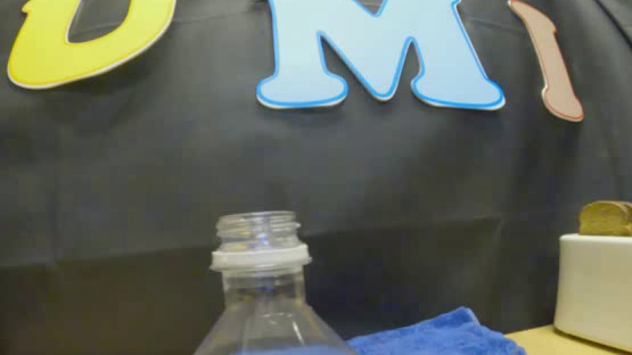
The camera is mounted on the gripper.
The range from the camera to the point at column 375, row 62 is 52 cm.
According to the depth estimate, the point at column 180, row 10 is 52 cm from the camera.
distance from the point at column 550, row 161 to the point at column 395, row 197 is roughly 33 cm
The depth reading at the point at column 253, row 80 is 50 cm.
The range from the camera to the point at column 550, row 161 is 56 cm.
